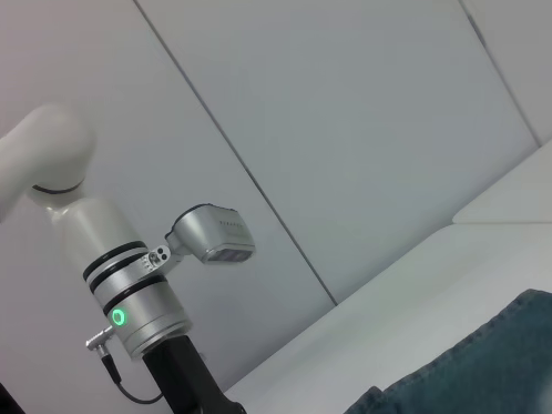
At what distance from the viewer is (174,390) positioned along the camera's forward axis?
20.71 inches

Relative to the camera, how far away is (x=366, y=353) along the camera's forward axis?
722 mm

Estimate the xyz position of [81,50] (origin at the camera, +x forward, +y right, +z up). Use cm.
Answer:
(83.7, -23.6, 19.0)

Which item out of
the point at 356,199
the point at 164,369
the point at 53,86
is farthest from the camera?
the point at 356,199

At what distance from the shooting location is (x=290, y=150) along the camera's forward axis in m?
0.909

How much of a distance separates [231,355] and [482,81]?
1.734 ft

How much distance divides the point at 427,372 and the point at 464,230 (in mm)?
326

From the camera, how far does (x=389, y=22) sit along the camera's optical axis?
93.5 centimetres

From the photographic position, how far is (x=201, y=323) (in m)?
0.883

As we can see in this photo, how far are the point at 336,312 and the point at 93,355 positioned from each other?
0.313m

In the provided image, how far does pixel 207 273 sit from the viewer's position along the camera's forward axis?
0.884 meters

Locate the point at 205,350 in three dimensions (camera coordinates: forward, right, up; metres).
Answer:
(0.885, -0.093, -0.189)

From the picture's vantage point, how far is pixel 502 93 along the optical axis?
98.3 centimetres

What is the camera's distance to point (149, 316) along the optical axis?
1.747 feet

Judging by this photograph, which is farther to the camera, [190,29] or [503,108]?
[503,108]

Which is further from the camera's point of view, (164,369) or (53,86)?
(53,86)

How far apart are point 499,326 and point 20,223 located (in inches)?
21.77
